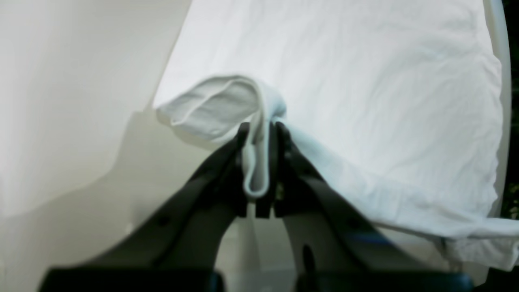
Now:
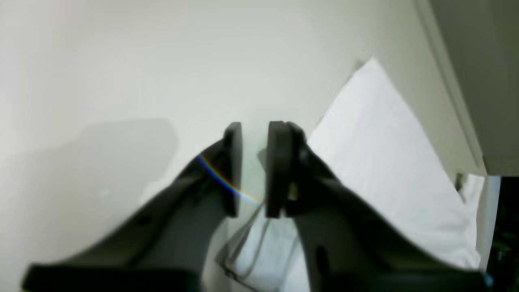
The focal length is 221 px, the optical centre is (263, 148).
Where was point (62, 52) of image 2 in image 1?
out of view
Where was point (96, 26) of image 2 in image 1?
out of view
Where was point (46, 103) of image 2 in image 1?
out of view
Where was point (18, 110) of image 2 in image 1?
out of view
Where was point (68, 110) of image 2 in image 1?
out of view
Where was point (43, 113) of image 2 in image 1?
out of view
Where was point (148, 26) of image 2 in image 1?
out of view
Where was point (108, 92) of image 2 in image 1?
out of view
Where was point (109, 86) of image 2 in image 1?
out of view
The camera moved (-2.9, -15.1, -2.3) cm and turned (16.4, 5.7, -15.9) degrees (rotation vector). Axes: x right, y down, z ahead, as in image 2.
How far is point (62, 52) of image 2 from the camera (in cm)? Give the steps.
Match in image 1: out of view, so can't triangulate
Estimated depth ≈ 14.8 cm
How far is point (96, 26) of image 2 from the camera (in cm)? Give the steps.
Match in image 1: out of view, so can't triangulate
Estimated depth ≈ 15.9 cm
